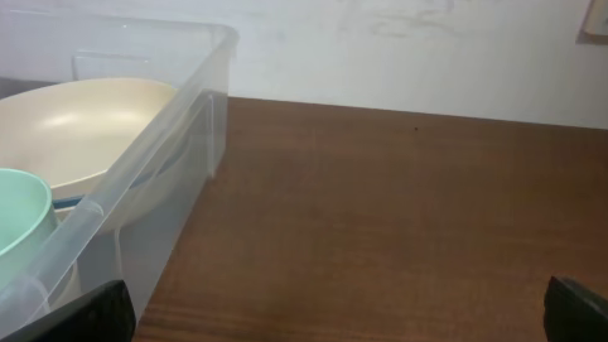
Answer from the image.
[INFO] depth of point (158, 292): 31.2 centimeters
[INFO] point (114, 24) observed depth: 42.7 centimeters
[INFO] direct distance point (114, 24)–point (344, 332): 37.3 centimeters
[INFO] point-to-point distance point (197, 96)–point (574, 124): 57.4 centimeters
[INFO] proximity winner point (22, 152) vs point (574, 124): Point (22, 152)
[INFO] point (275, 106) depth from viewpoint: 60.5 centimeters
